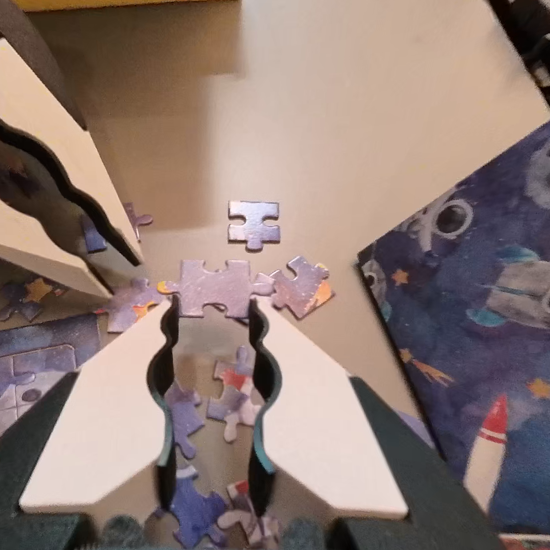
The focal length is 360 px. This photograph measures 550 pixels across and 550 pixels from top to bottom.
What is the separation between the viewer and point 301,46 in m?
0.300

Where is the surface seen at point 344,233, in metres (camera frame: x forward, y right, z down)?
(0.235, 0.039, -0.021)

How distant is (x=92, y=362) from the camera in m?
0.087

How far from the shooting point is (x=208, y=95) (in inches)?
10.49

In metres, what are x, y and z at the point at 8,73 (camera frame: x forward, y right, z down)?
(0.140, -0.106, -0.078)

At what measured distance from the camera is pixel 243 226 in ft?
0.733

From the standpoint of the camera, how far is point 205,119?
0.842 ft

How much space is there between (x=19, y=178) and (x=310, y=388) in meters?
0.227

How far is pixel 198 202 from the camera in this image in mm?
227

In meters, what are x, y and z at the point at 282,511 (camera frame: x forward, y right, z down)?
(0.068, 0.001, 0.049)

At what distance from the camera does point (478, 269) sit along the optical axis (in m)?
0.178

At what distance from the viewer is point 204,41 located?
0.288m

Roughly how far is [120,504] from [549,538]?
181 mm

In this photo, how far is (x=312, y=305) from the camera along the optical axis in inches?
8.18
